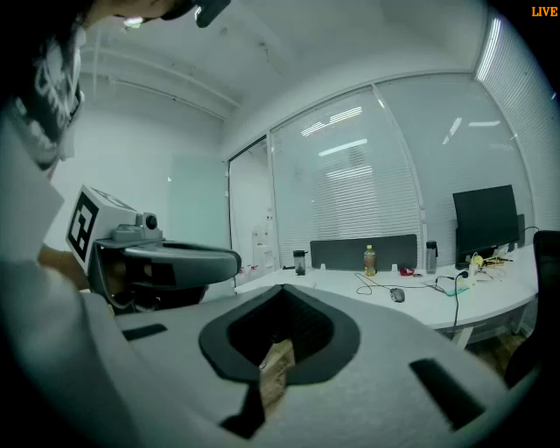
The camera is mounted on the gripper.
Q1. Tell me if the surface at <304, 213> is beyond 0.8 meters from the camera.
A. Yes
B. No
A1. A.

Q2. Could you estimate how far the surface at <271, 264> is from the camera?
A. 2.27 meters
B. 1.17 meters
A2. A.

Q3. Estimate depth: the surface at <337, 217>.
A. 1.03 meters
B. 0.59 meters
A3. A.

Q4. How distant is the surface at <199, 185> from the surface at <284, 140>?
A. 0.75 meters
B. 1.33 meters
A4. B.

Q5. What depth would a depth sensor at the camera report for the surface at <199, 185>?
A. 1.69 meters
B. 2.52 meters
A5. A.

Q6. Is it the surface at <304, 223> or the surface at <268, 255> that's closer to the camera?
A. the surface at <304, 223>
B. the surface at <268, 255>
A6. A.

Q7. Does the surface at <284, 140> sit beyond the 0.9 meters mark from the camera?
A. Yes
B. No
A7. A.

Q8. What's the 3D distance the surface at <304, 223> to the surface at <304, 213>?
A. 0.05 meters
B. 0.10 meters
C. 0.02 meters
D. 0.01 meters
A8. B.

